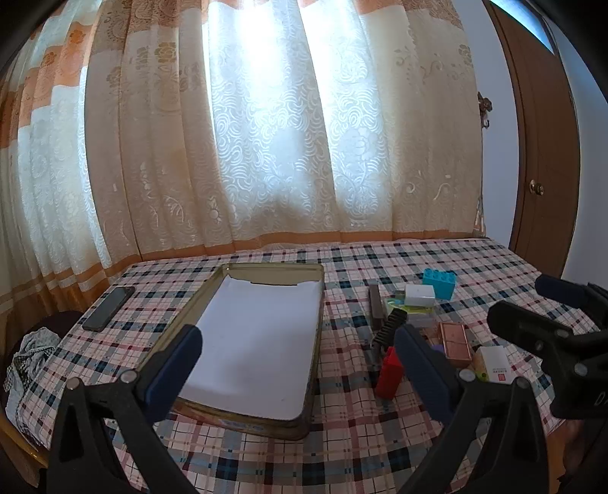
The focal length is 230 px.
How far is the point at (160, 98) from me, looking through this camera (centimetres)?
~39.6 cm
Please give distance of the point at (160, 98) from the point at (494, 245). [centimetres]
~104.5 cm
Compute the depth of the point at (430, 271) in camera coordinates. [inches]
~14.7 in
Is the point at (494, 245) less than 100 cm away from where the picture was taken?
yes
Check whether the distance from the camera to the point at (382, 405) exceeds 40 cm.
no
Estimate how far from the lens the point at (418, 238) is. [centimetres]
~60.4 cm
